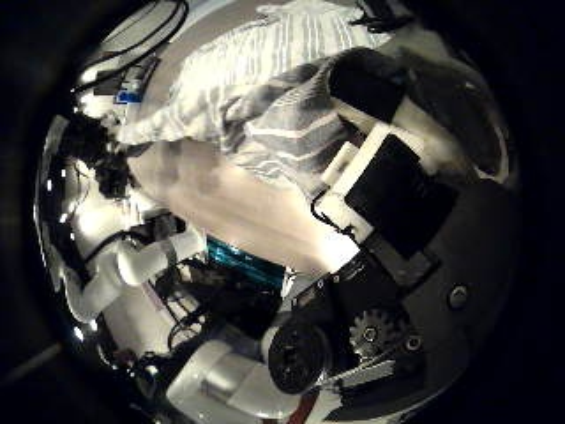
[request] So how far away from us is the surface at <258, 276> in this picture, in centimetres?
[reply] about 40.3 centimetres
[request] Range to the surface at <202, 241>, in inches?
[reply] about 18.4 inches
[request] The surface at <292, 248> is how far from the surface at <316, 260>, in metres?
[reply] about 0.049 metres
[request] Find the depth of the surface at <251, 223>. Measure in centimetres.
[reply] about 25.9 centimetres
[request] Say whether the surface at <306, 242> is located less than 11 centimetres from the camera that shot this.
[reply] no
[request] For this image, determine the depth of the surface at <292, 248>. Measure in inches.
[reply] about 9.2 inches
